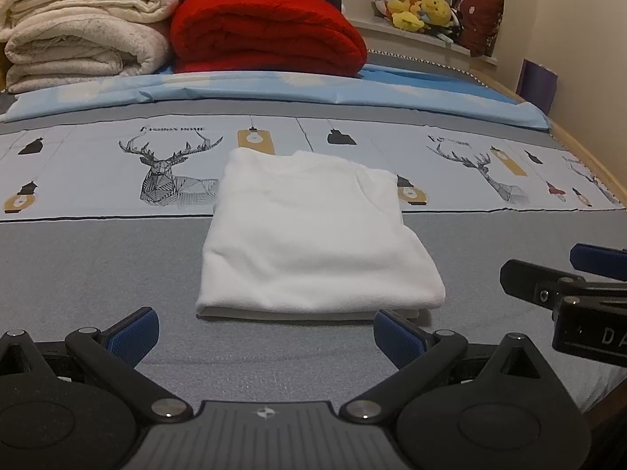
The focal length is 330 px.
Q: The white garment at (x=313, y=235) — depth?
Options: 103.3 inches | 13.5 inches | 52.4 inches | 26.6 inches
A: 13.5 inches
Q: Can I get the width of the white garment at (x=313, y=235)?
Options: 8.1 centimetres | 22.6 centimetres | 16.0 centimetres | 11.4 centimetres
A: 22.6 centimetres
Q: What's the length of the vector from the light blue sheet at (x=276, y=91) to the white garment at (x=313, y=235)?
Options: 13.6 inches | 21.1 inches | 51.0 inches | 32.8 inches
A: 21.1 inches
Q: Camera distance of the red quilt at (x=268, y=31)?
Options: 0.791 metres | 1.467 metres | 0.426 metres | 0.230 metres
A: 0.791 metres
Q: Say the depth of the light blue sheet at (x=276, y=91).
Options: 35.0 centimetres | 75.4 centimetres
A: 75.4 centimetres
